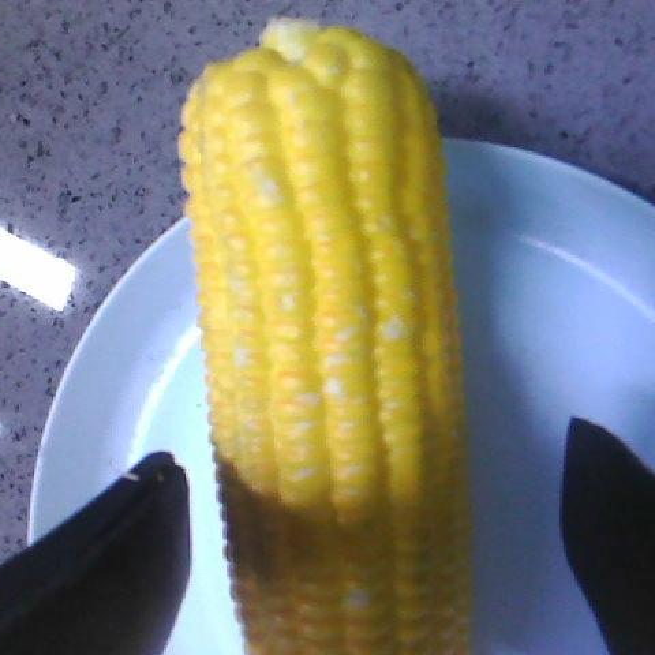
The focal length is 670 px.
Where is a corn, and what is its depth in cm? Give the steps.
Pixel: (311, 142)
Edge pixels: (204, 352), (456, 329)
Size in pixels = √((456 - 204)² + (352 - 329)²) = 253 px
Real size ≈ 4.5 cm
Depth = focal length · real size / size in pixels = 670 · 4.5 / 253 = 11.9 cm
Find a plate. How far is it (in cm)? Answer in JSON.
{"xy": [603, 314], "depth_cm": 14.8}
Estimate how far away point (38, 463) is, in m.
0.18
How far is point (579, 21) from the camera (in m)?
0.16
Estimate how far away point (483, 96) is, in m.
0.17
